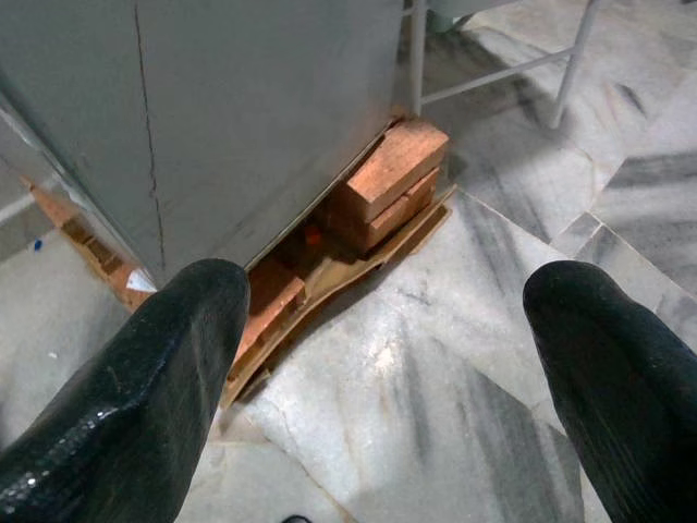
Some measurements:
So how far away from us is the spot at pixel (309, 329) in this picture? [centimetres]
78.8cm.
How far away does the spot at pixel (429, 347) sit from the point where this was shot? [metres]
0.787m.
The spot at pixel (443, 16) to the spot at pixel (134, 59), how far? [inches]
22.1in.
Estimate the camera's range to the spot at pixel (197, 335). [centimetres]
7.4cm.
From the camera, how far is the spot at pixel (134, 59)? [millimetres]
295mm.
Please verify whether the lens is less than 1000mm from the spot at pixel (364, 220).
Yes.
